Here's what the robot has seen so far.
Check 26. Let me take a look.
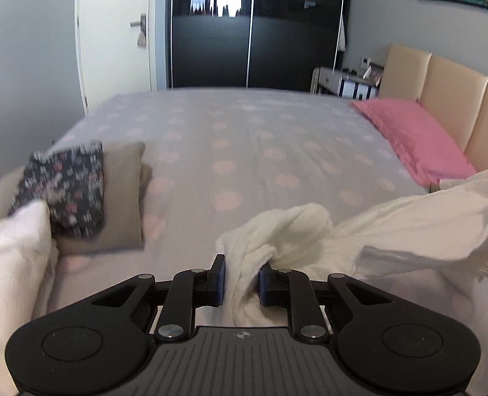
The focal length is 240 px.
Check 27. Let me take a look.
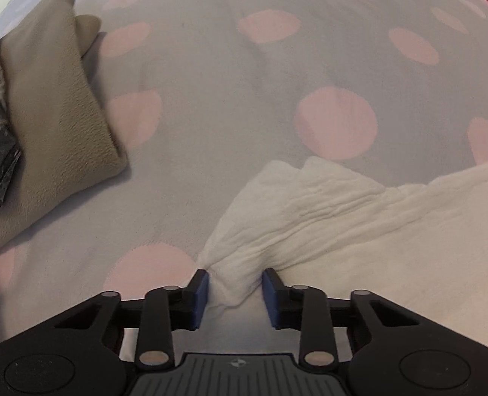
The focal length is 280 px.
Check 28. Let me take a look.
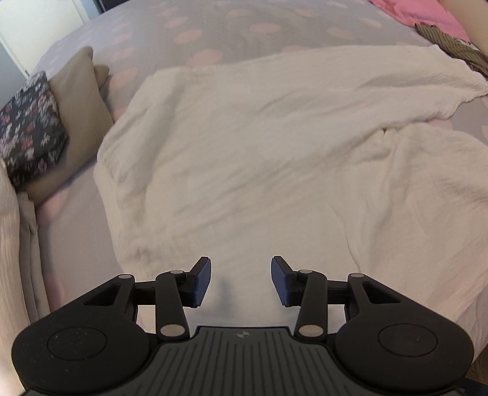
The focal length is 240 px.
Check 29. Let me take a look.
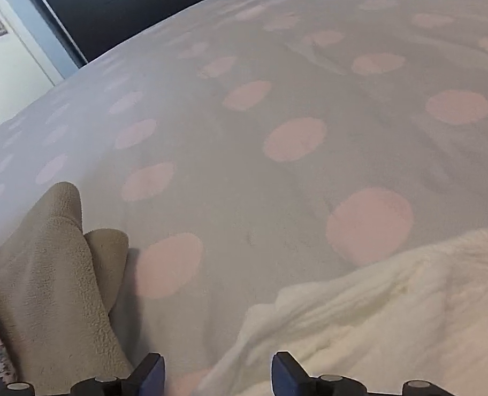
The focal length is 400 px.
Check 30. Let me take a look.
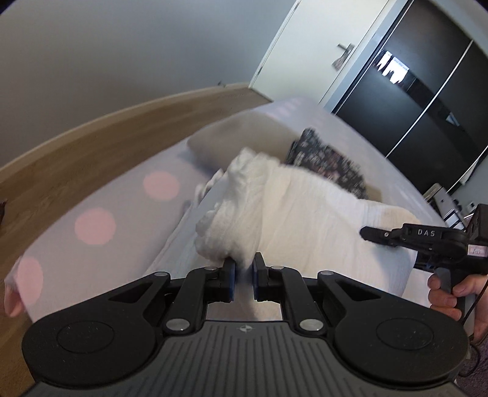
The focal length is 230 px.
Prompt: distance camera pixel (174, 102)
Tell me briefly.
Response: Pixel (174, 102) is at a depth of 1.57 m.

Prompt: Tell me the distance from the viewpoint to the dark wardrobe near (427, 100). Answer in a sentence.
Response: From where the picture was taken, the dark wardrobe near (427, 100) is about 1.63 m away.

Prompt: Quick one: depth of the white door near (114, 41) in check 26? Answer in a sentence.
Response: Measured from the camera, the white door near (114, 41) in check 26 is 1.68 m away.

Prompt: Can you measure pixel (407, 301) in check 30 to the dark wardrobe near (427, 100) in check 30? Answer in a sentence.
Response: The direct distance between pixel (407, 301) in check 30 and the dark wardrobe near (427, 100) in check 30 works out to 2.70 m.

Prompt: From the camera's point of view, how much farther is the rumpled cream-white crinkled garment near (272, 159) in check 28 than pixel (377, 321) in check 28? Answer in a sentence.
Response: Behind pixel (377, 321) in check 28, at a greater camera distance, sits the rumpled cream-white crinkled garment near (272, 159) in check 28, by 0.22 m.

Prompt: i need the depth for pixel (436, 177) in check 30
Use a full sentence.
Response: The distance between the camera and pixel (436, 177) in check 30 comes out to 1.95 m.

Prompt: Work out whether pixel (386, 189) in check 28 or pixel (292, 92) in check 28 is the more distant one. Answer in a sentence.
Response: When pixel (386, 189) in check 28 and pixel (292, 92) in check 28 are compared by camera distance, the farther is pixel (292, 92) in check 28.

